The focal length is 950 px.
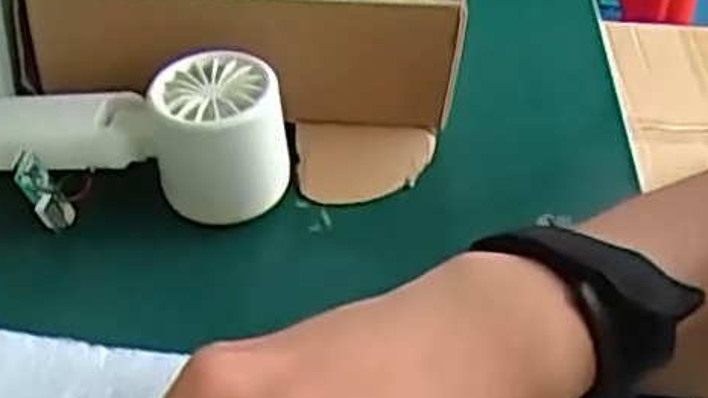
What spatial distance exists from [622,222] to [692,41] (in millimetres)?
1020

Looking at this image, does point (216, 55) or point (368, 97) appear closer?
point (216, 55)

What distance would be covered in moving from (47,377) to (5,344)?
2.3 cm

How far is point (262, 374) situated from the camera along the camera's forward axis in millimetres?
226

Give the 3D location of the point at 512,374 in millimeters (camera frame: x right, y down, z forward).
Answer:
(39, 43, 249)

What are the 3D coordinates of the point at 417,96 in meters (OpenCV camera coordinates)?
(0.029, -0.048, 0.450)

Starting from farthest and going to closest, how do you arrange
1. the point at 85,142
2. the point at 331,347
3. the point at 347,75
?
the point at 347,75 > the point at 85,142 > the point at 331,347

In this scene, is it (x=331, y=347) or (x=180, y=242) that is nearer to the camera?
(x=331, y=347)

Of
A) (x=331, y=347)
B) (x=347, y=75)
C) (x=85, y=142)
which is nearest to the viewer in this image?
(x=331, y=347)

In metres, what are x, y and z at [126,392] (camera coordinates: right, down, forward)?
(-0.080, 0.068, 0.333)

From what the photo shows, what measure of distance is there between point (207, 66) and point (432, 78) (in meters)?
0.107

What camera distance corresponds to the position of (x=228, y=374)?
225mm

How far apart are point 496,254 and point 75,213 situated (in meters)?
0.193

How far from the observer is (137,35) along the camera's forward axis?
0.422 meters

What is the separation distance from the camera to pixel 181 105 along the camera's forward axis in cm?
38.0

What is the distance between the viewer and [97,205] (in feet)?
1.310

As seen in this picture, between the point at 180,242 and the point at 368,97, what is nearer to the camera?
the point at 180,242

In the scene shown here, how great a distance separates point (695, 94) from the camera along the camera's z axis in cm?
130.8

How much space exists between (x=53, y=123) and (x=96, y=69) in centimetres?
4.5

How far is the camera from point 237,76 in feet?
1.280

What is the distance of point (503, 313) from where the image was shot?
26.4 centimetres

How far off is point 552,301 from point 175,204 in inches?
7.42

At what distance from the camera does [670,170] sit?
1198 millimetres
